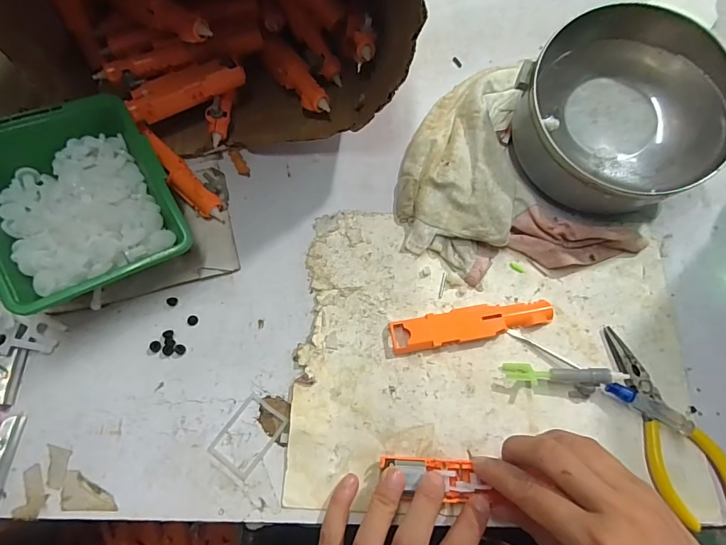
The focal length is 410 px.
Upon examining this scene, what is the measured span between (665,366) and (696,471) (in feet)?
0.223

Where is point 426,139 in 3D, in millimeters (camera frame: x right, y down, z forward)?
(51, -108, 338)

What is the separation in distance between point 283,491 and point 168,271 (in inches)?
6.80

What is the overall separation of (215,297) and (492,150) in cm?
23.7

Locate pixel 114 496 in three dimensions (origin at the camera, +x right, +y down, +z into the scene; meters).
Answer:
(-0.154, 0.139, 0.255)

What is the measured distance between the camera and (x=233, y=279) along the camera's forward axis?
307 millimetres

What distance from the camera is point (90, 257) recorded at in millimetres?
262

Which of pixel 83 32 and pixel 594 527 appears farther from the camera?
pixel 83 32

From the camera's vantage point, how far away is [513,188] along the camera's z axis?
316 millimetres

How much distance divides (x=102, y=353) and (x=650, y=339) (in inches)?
15.39

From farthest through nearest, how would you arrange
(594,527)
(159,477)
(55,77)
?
(55,77) → (159,477) → (594,527)

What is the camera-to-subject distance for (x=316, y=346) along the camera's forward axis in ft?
0.951

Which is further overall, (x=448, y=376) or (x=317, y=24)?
(x=317, y=24)

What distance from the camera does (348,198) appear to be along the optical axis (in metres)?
0.334

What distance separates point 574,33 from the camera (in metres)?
0.299

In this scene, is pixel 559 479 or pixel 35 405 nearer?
pixel 559 479

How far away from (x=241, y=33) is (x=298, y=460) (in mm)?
322

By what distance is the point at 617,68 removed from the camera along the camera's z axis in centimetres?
30.7

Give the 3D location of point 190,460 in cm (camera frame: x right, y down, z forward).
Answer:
(-11.1, 12.1, 26.5)

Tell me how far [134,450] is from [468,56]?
16.29 inches

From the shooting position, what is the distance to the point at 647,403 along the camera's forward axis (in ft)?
0.918

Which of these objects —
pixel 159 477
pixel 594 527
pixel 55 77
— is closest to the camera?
pixel 594 527

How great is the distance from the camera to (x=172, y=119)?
1.080 ft
